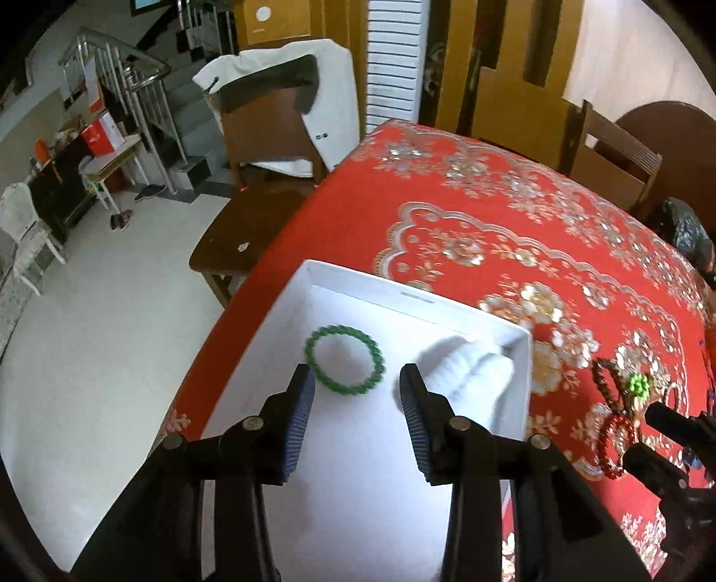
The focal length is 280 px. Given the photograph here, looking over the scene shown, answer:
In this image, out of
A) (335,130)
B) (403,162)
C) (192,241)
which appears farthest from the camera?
(192,241)

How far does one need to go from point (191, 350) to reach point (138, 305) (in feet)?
1.699

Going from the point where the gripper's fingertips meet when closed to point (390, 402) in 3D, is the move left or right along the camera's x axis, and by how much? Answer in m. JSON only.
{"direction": "right", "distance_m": 0.024}

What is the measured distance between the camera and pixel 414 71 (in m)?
0.703

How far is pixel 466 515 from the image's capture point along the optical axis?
4.1 centimetres

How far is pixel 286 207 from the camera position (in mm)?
865

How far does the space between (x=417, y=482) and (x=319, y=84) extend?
0.917 meters

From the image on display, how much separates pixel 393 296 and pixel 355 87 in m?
0.852

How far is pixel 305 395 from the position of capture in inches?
3.96

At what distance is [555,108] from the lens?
1.797 ft

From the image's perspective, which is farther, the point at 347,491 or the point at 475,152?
the point at 475,152

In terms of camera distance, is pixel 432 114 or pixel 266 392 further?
pixel 432 114

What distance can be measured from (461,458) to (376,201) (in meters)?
0.321

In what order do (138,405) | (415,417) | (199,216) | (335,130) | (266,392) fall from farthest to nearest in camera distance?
(199,216) → (138,405) → (335,130) → (266,392) → (415,417)

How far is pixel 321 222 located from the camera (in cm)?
31.3

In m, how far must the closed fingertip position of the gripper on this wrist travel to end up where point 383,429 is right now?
0.087

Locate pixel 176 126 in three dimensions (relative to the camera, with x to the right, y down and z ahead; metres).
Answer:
(-1.373, -1.307, 1.410)

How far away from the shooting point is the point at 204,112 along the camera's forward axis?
5.215 feet

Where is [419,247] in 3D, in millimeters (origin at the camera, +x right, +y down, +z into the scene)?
(67, -58, 292)

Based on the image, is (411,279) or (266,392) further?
(411,279)

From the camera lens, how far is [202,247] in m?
0.759

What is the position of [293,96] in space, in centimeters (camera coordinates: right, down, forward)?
(-20.1, -63.0, 66.1)

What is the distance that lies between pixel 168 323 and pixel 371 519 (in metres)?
1.288

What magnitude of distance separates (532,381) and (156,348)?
4.410ft

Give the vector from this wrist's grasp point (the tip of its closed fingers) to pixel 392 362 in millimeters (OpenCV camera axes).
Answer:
(27, 16, 87)

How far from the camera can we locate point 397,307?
9.47 inches

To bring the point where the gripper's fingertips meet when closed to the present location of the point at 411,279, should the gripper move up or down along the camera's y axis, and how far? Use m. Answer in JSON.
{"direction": "up", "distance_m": 0.056}
